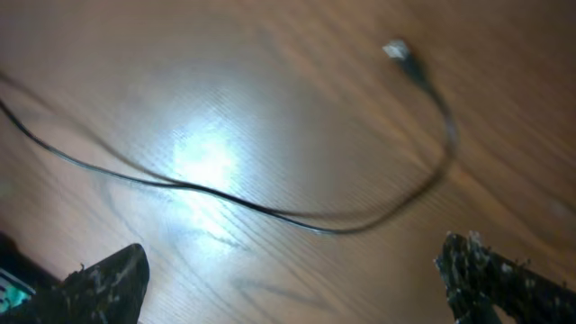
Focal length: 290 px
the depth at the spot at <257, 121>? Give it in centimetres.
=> around 27.8 cm
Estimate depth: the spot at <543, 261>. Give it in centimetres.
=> around 28.1 cm
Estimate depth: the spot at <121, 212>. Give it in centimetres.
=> around 32.7 cm
